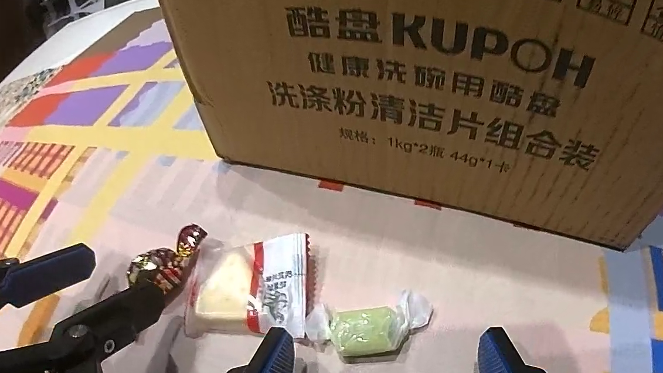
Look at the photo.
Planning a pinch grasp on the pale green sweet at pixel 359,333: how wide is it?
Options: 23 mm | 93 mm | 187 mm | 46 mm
23 mm
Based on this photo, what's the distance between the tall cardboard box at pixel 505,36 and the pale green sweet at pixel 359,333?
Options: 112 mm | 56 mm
112 mm
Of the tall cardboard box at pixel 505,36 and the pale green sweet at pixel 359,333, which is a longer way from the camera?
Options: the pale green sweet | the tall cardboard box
the pale green sweet
